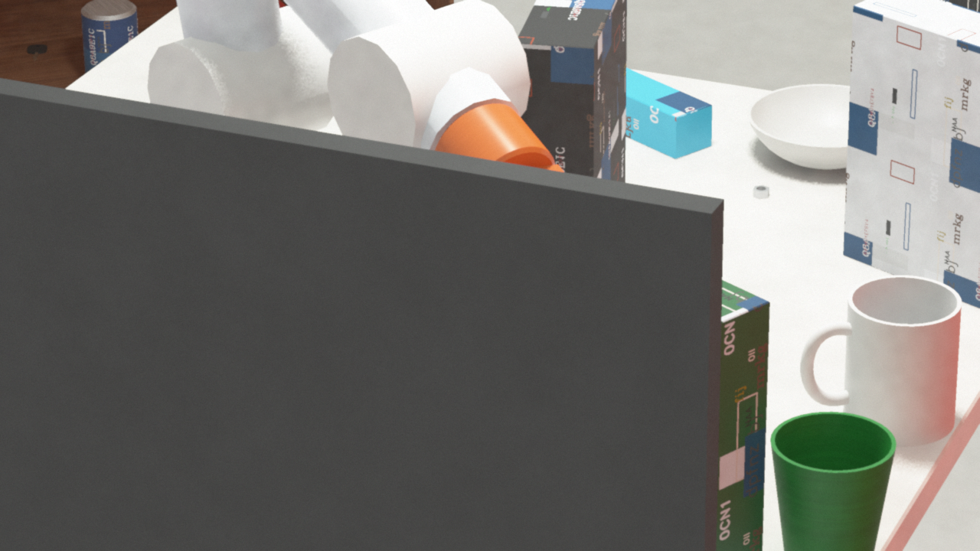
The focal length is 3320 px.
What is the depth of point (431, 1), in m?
4.603
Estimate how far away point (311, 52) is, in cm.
264.0
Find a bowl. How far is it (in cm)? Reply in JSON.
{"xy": [805, 124], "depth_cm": 292.6}
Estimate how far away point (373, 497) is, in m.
1.937
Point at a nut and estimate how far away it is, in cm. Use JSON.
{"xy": [761, 191], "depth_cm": 280.8}
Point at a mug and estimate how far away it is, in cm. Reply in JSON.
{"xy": [896, 357], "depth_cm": 239.4}
